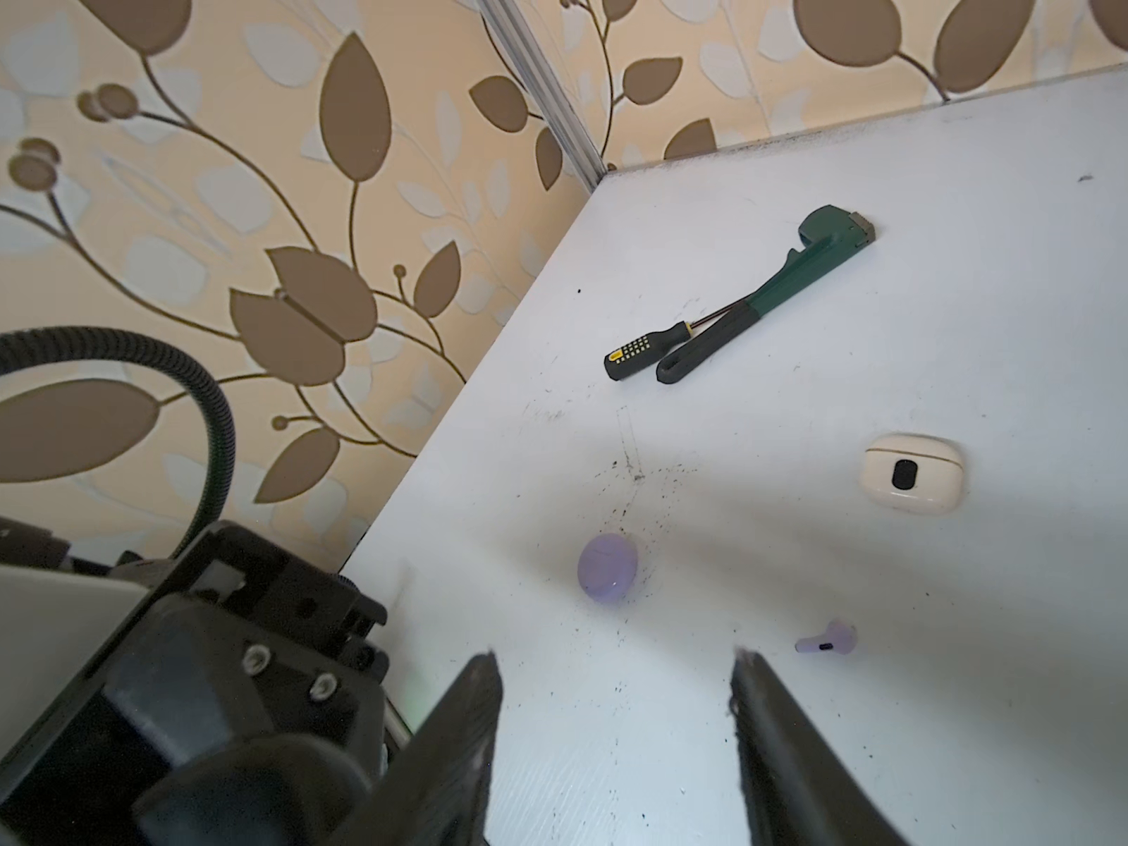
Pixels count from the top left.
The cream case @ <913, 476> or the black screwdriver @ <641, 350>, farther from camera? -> In this photo, of the cream case @ <913, 476> and the black screwdriver @ <641, 350>, the more distant one is the black screwdriver.
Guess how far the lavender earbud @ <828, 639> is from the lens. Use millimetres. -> The distance between the lens and the lavender earbud @ <828, 639> is 278 mm.
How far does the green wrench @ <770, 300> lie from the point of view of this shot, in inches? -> The green wrench @ <770, 300> has a depth from the camera of 17.1 in.
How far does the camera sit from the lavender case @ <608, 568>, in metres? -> The camera is separated from the lavender case @ <608, 568> by 0.363 m.
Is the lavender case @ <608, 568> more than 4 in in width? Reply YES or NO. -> NO
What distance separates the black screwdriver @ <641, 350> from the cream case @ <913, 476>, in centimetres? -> The black screwdriver @ <641, 350> and the cream case @ <913, 476> sit about 25.7 cm from each other.
